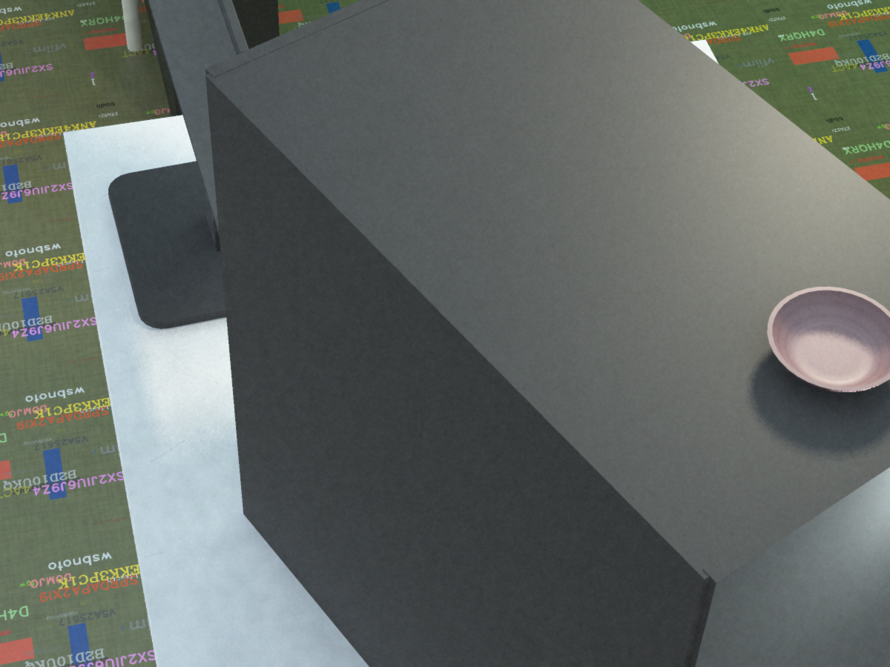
Give the 3D distance separating pixel (x=272, y=497) and the bowl seen at (x=832, y=339). Give it in feet. A rough figure will do. Answer in JSON.
Answer:
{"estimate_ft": 2}
If you measured straight from pixel (x=268, y=528) to pixel (x=643, y=152) with a ruler, what would you get, in feet? A rough figure will do. Answer in JSON.
Answer:
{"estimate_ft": 2}
Any idea how far pixel (x=193, y=463) is from pixel (x=684, y=360), in feet? A rough figure will do. Answer in JSON.
Answer:
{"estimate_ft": 2}
what depth is pixel (x=278, y=530) at
Give it in feet. A rough figure will do. Answer in JSON.
Answer:
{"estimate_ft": 5}
How far back from the lens is the bowl seen at (x=832, y=339), in feet? A rough figure will do. Answer in JSON.
Answer:
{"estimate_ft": 4}
Please determine whether pixel (x=268, y=528) is closer to the camera than pixel (x=643, y=152). Answer in JSON.
Answer:
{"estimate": false}
What's the range from the camera to pixel (x=684, y=360), in feet? A rough figure will do. Answer in JSON.
Answer:
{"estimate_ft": 4}
